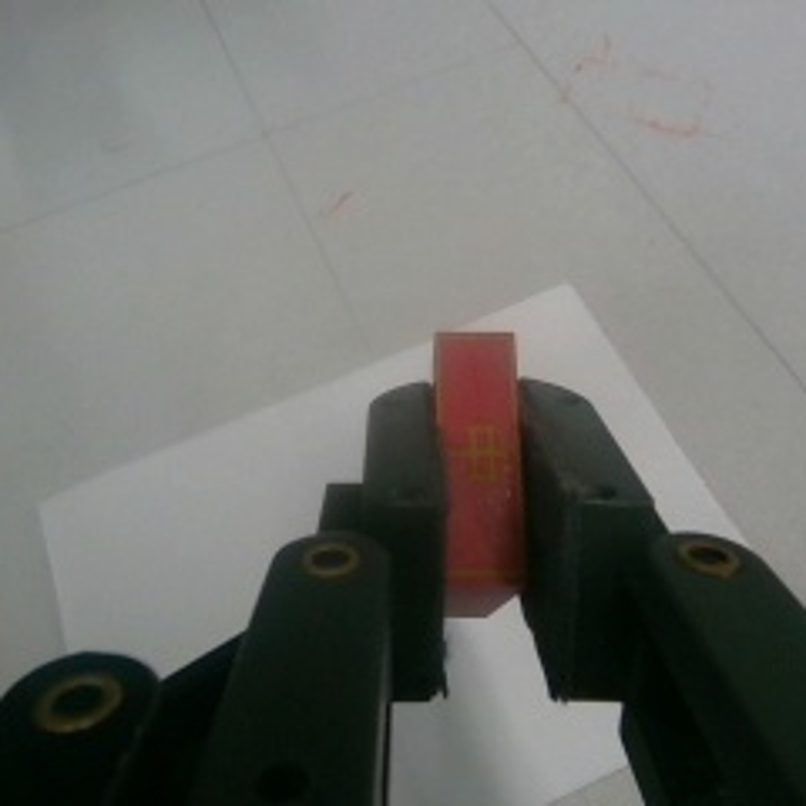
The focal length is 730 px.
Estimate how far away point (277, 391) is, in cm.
18.9
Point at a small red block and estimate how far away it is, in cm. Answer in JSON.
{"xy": [478, 471], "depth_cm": 9.3}
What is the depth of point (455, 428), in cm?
9.5
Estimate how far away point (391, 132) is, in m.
0.23
